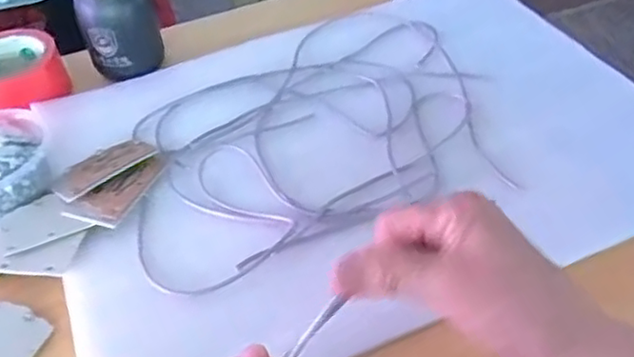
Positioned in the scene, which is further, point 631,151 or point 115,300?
point 631,151

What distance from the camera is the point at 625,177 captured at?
0.577 meters

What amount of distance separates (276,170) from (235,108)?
0.309 feet

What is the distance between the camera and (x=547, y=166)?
62.8cm

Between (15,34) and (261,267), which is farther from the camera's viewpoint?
(15,34)

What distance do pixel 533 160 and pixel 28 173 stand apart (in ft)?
1.535

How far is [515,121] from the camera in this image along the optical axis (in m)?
0.642

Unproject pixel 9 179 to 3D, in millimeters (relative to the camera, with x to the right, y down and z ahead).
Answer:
(-244, 1, 502)

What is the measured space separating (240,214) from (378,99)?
18.0cm

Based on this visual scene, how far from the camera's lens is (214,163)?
1.765 feet

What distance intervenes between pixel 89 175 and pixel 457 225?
1.146ft

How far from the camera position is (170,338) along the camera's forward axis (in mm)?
421

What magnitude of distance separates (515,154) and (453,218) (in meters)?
0.383

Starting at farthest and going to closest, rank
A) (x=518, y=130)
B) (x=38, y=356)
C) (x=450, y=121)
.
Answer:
(x=518, y=130) > (x=450, y=121) > (x=38, y=356)

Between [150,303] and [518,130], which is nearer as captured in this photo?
[150,303]

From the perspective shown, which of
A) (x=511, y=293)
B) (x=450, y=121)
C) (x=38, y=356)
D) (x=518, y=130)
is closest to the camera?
(x=511, y=293)

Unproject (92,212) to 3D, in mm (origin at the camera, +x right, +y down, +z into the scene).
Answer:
(-178, 27, 502)

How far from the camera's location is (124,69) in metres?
0.640

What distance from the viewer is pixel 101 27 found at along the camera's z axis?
2.030 feet

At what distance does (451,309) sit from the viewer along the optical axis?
0.281 m

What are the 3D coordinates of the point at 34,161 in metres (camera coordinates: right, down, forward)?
(-0.230, -0.014, 0.515)

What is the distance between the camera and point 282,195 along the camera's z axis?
509 millimetres

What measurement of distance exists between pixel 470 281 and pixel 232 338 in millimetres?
195
